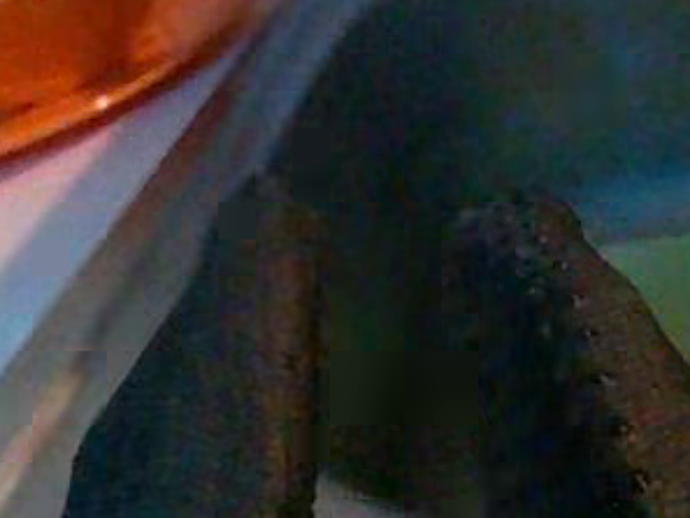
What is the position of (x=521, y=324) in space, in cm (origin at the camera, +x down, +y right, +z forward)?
(0.5, 1.5, 8.0)

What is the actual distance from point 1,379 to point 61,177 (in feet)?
0.383

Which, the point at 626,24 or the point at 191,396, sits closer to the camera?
the point at 191,396

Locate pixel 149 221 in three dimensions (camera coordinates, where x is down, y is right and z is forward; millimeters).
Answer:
(-11, -54, 255)

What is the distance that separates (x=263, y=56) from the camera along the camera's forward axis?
1.117ft

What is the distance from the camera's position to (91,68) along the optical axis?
358 millimetres

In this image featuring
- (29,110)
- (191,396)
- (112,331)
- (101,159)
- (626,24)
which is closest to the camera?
(191,396)

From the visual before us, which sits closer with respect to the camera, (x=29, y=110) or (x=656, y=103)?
(x=29, y=110)

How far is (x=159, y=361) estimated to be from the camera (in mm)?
73

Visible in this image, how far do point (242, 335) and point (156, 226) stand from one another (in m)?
0.179

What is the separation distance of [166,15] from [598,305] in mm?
343

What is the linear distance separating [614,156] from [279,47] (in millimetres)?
177

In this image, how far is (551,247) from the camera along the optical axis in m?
0.085

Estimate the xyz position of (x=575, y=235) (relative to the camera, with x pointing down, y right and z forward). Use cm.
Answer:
(-0.2, 2.2, 8.9)

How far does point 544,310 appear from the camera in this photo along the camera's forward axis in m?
0.077

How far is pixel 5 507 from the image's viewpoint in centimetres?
16.8

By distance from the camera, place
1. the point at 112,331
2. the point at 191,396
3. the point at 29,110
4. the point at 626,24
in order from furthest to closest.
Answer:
1. the point at 626,24
2. the point at 29,110
3. the point at 112,331
4. the point at 191,396

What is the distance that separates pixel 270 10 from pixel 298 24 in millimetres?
30

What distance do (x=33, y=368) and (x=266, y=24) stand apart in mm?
208

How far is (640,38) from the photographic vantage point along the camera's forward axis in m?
0.408

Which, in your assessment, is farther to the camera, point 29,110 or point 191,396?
point 29,110

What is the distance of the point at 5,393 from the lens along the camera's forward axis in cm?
19.8

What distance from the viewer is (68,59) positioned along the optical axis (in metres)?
0.345
